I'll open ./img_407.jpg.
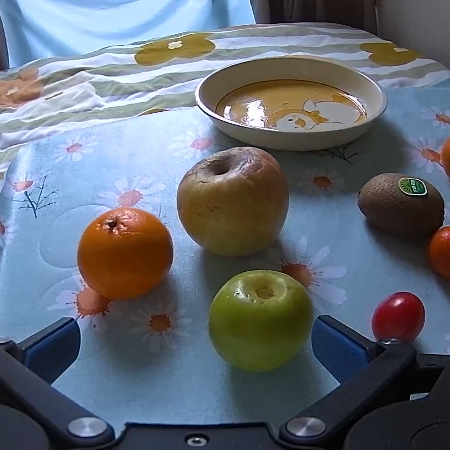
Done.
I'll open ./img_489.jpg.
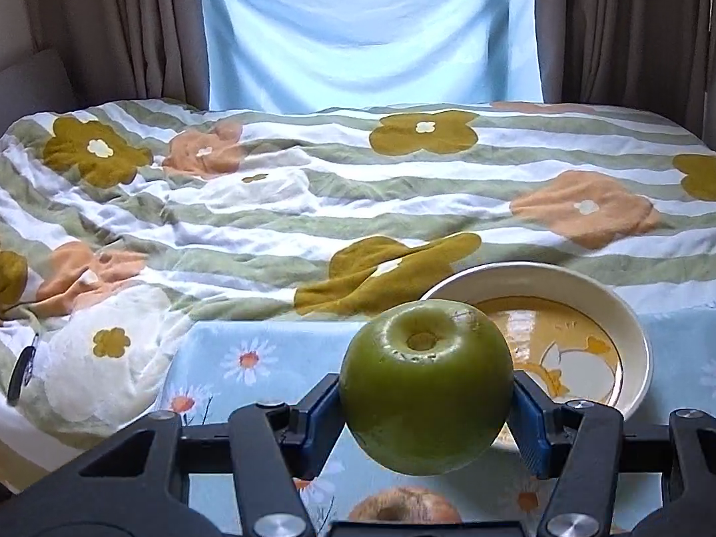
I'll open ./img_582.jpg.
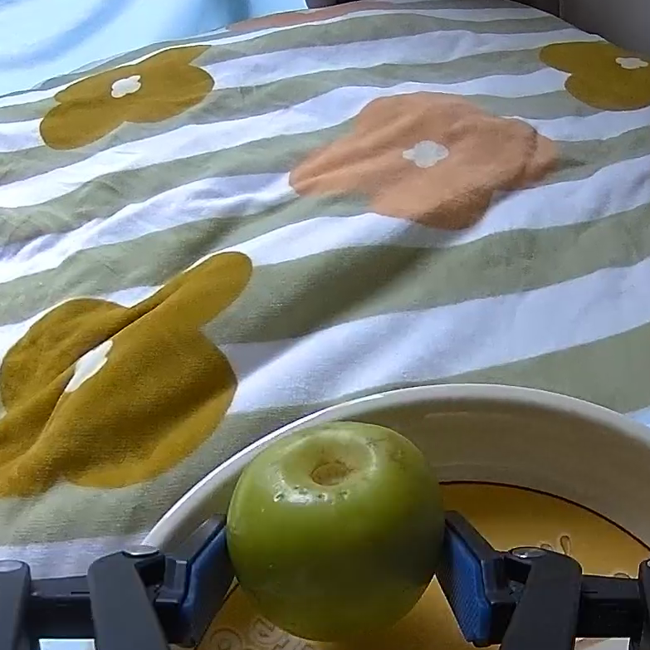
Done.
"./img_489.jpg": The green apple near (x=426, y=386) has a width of 4.6cm.
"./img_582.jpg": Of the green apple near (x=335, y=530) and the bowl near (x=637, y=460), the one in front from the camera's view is the green apple.
